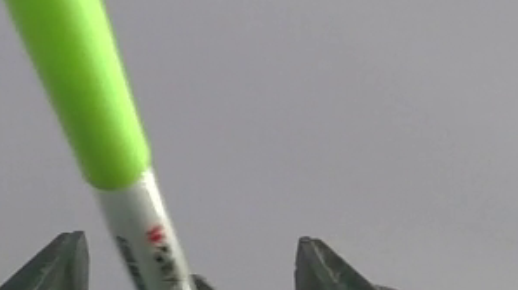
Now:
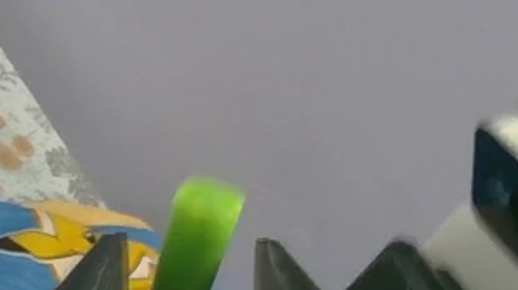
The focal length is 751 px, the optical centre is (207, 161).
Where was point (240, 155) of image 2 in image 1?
out of view
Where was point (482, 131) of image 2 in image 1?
moved
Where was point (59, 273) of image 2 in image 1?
out of view
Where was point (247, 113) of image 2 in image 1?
out of view
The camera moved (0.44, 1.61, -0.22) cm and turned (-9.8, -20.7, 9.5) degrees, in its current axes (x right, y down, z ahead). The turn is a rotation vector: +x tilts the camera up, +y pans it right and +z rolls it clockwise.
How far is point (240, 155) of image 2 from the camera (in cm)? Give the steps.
Match in image 1: out of view, so can't triangulate
Depth ≈ 88.2 cm
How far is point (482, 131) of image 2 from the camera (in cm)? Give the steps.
Match in image 1: it moved, so can't triangulate
Depth ≈ 19.6 cm
